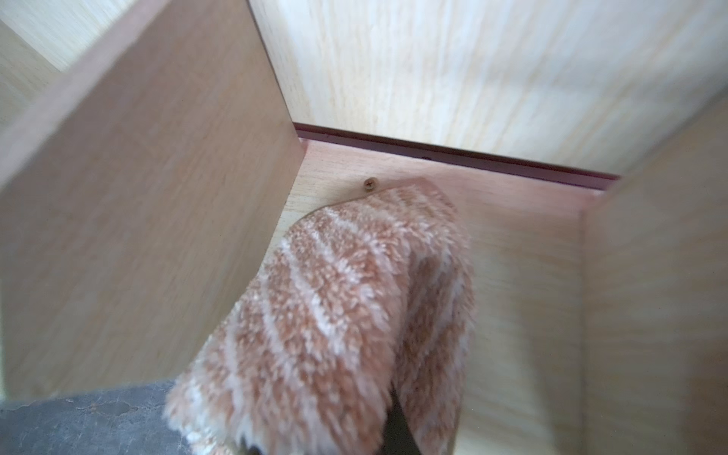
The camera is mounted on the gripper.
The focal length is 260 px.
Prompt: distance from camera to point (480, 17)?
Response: 8.8 centimetres or so.

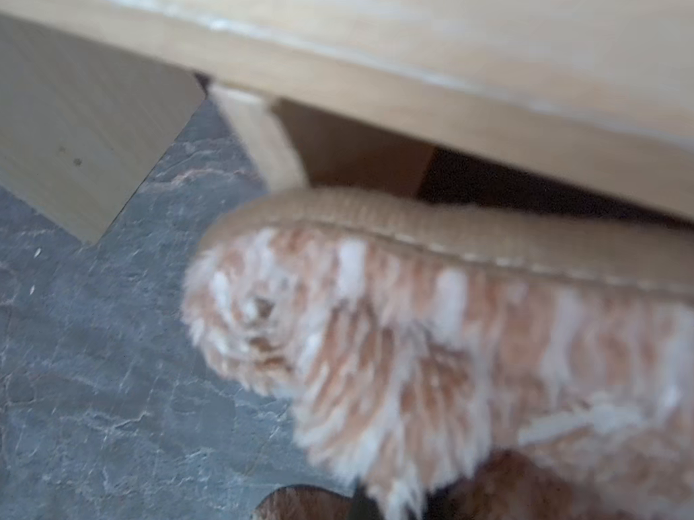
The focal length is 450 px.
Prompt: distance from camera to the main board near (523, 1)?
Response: 5.1 centimetres or so.

